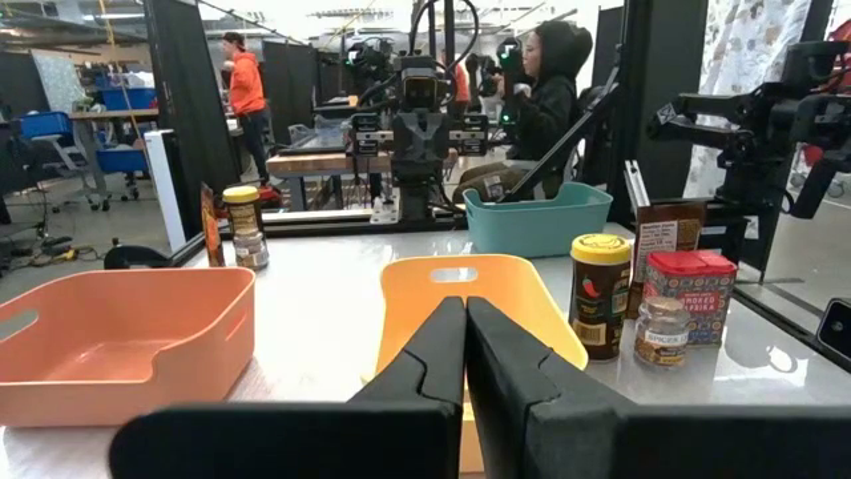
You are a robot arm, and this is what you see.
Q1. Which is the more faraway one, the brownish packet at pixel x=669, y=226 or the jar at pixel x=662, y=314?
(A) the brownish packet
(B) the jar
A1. A

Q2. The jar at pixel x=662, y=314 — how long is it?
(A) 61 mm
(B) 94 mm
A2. A

